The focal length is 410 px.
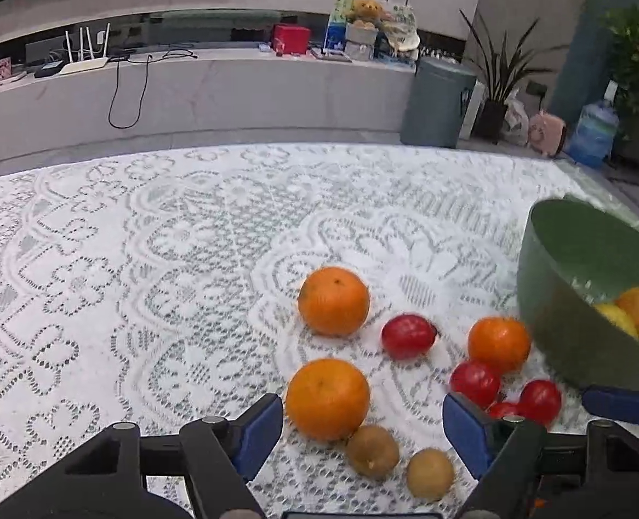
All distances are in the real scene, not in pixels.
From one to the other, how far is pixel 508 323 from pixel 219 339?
7.60 inches

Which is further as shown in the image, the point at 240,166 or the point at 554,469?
the point at 240,166

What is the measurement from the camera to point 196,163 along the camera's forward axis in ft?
1.51

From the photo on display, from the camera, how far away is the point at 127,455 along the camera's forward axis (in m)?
0.08

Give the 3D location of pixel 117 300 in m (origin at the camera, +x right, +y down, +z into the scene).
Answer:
(-0.151, 0.027, 0.278)

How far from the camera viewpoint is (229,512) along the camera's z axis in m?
0.06

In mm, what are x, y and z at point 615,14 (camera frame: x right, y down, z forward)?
(1783, -1645, 1733)

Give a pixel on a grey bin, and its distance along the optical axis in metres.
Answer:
(438,102), 1.547 metres

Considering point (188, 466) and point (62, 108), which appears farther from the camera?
point (62, 108)

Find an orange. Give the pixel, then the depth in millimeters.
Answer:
(328, 398), 198 millimeters

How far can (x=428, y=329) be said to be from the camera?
0.26m

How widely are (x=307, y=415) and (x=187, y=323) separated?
0.12 meters

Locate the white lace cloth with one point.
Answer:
[85, 289]

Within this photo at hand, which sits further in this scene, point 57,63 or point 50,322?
point 57,63

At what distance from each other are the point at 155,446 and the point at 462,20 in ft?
7.44

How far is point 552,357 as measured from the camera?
254mm

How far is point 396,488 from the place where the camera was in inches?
7.54

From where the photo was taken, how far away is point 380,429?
19.9 cm

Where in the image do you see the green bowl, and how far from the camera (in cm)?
[567,289], 22.2 cm

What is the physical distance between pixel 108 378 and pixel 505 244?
0.38m

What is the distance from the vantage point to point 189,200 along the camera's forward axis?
393 millimetres
